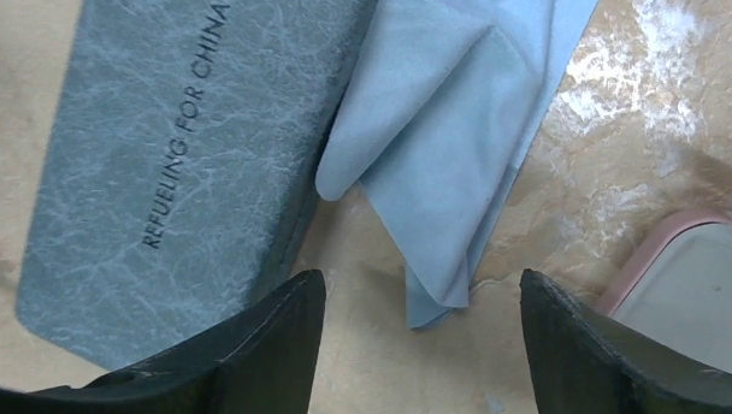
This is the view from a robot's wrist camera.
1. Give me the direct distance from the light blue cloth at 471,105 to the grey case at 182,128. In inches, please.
roughly 3.0 in
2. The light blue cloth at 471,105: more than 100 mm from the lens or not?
Yes
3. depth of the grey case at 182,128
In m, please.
Roughly 0.137 m from the viewpoint.
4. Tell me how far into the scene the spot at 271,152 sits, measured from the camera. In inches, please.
5.3 in or so.
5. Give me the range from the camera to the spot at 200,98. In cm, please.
Roughly 13.4 cm.
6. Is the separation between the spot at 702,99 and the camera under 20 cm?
Yes
